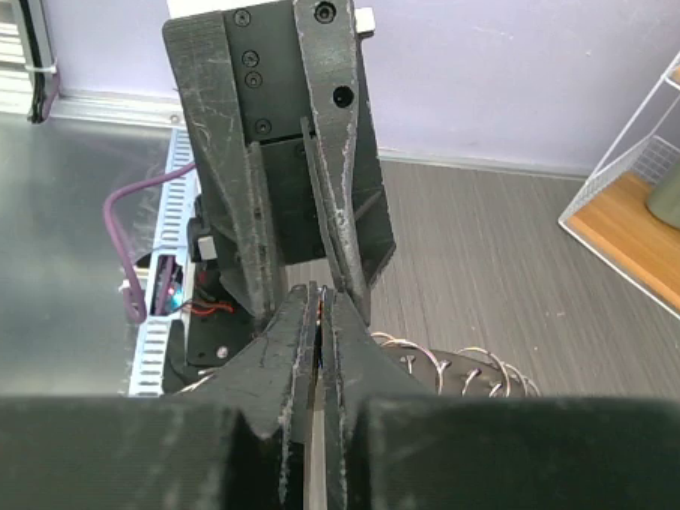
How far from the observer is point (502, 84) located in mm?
818

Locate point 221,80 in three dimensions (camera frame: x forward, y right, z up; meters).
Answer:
(0.203, -0.041, 0.061)

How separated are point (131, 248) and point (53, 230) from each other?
0.287 ft

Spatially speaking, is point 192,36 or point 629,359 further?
point 629,359

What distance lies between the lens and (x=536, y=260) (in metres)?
0.748

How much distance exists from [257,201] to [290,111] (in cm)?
4.8

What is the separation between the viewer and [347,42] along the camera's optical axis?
0.204 metres

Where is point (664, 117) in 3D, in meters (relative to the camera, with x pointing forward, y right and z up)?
(0.814, 0.451, 0.191)

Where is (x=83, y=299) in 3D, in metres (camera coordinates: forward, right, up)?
(0.588, -0.259, -0.045)

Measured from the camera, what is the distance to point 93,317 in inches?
22.78

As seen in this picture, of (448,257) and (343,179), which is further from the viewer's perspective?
(448,257)

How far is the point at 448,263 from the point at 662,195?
34.0 cm

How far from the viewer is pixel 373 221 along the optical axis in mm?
231

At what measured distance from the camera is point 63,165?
69.4 centimetres

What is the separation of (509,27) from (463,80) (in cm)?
9.2

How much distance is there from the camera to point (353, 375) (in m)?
0.091

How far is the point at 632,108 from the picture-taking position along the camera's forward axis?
2.837 ft

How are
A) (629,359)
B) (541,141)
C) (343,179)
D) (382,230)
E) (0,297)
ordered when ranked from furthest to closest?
1. (541,141)
2. (629,359)
3. (0,297)
4. (382,230)
5. (343,179)

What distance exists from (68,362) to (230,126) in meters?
0.433

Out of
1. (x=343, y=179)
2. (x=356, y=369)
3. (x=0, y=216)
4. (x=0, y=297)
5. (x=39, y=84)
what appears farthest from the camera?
(x=39, y=84)

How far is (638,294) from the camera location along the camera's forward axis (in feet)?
2.439

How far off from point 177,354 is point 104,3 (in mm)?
428
